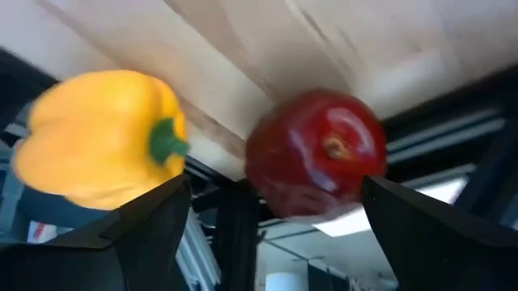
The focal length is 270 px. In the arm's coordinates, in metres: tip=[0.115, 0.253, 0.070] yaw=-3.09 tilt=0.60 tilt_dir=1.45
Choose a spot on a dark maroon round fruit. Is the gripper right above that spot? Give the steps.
Dark maroon round fruit: pixel (316, 153)
Spot straight below the gripper: (289, 115)
Gap right in the picture ≈ 0.015 m
Gap up in the picture ≈ -0.011 m
Picture right, in the arm's axes = (cos(yaw), sin(yaw)) = (cos(-3.09), sin(-3.09)) = (-0.999, -0.052)
Picture up, in the arm's axes = (-sin(yaw), cos(yaw)) = (0.052, -0.999)
Move = gap right × picture right + gap up × picture up = 0.015 × (-0.999, -0.052) + (-0.011) × (0.052, -0.999) = (-0.016, 0.010) m
Goal = tip + move = (0.115, 0.253) + (-0.016, 0.010) = (0.099, 0.263) m
Distance to move = √((-0.016)² + 0.010²) = 0.019 m
Lined up (within 0.02 m)? 0.019 < 0.02, so yes
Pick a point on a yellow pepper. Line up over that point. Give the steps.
Yellow pepper: pixel (98, 138)
Spot straight below the gripper: (289, 115)
Gap right in the picture ≈ -0.090 m
Gap up in the picture ≈ -0.002 m
Picture right, in the arm's axes = (cos(yaw), sin(yaw)) = (cos(-3.09), sin(-3.09)) = (-0.999, -0.052)
Picture up, in the arm's axes = (-sin(yaw), cos(yaw)) = (0.052, -0.999)
Move = gap right × picture right + gap up × picture up = -0.090 × (-0.999, -0.052) + (-0.002) × (0.052, -0.999) = (0.090, 0.007) m
Goal = tip + move = (0.115, 0.253) + (0.090, 0.007) = (0.205, 0.260) m
Distance to move = √(0.090² + 0.007²) = 0.090 m
Lined up to begin with (within 0.02 m)? 0.090 ≥ 0.02, so no
